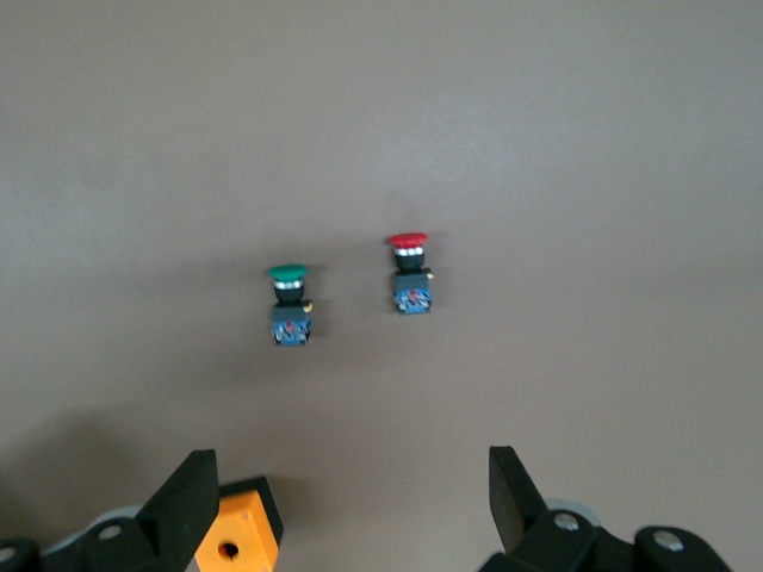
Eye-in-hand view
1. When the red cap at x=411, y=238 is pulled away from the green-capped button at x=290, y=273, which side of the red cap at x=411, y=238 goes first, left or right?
right
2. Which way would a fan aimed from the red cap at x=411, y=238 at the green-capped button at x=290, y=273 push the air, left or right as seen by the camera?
left
